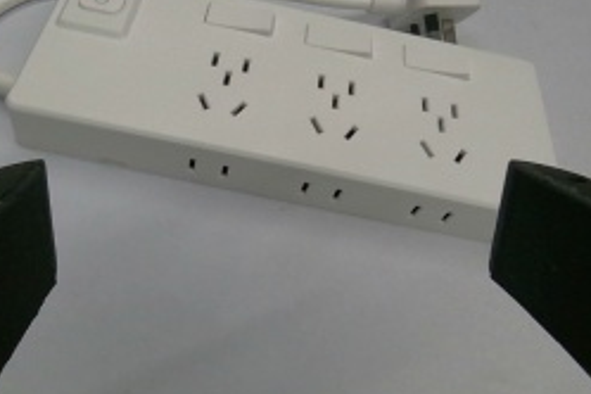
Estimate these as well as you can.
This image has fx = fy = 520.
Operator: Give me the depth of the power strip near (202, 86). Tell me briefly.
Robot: The distance from the camera to the power strip near (202, 86) is 201 mm.
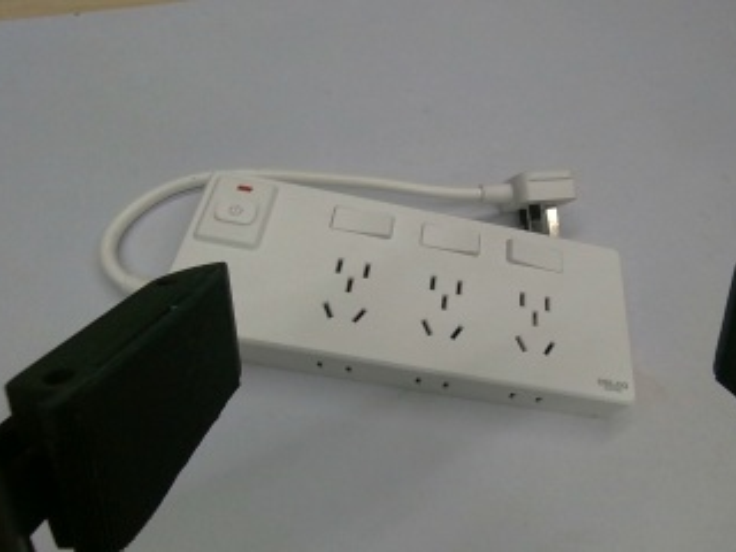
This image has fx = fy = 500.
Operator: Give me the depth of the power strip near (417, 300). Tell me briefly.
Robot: The distance from the camera to the power strip near (417, 300) is 230 mm.
